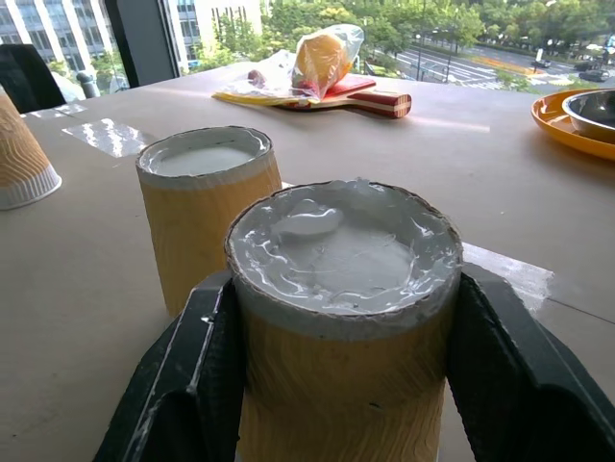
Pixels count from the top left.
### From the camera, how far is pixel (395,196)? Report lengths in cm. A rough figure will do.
10 cm

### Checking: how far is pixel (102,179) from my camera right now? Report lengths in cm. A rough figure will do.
35 cm

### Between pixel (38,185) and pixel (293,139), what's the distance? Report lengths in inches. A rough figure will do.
9 in

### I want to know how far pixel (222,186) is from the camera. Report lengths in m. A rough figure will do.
0.14 m

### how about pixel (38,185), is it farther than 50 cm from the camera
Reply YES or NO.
NO

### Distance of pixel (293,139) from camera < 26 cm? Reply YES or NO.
NO

